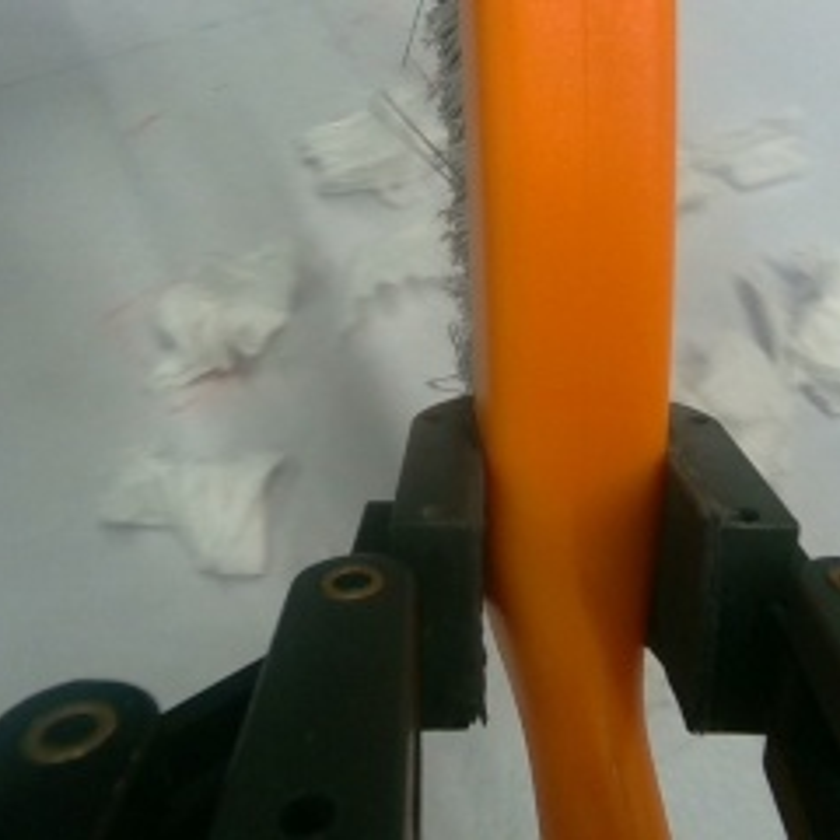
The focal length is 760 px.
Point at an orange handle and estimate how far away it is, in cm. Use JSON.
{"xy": [568, 61], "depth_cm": 7.9}
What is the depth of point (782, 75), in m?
0.30
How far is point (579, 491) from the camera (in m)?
0.09
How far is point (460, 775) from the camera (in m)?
0.18
